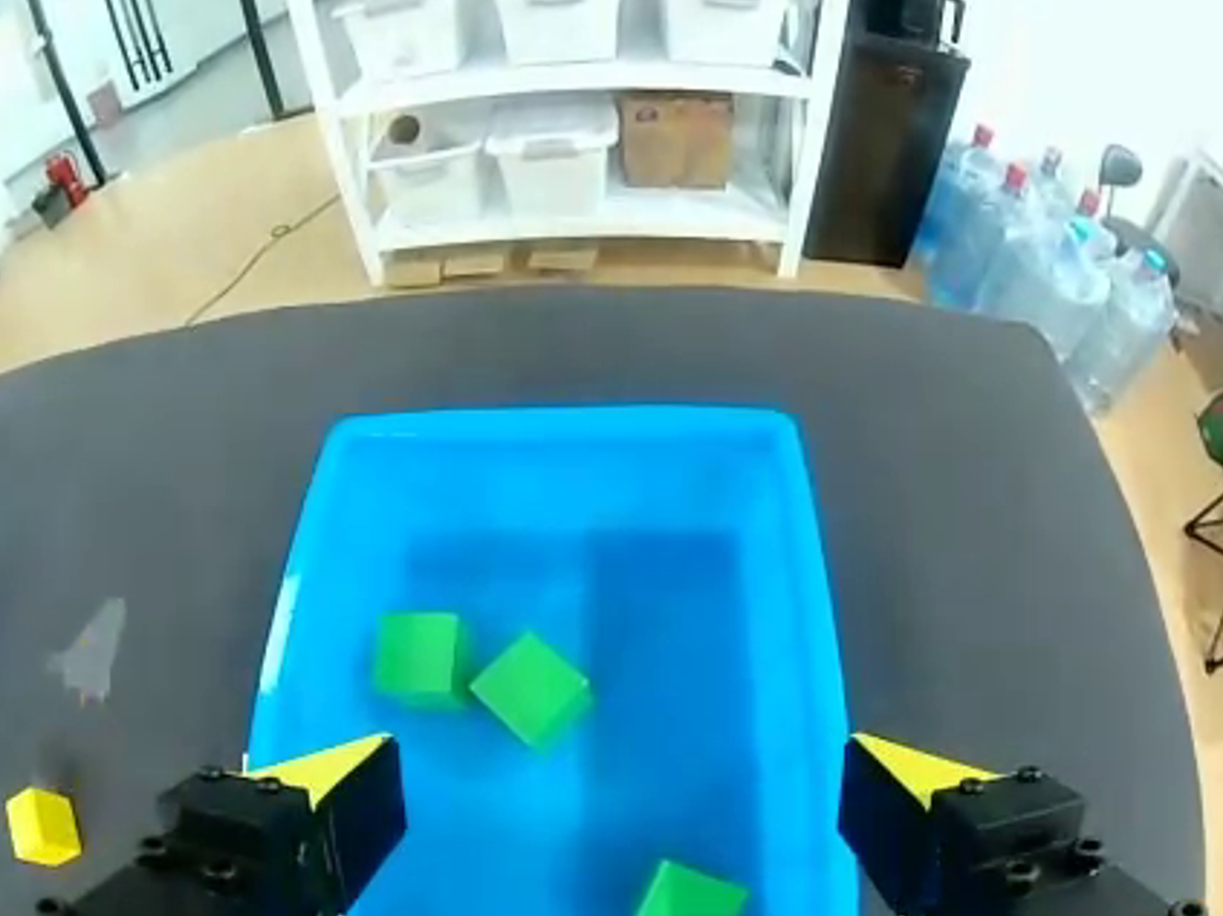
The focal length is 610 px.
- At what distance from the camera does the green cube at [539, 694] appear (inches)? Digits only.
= 7.7
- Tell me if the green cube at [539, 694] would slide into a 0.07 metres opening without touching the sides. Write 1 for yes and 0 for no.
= 1
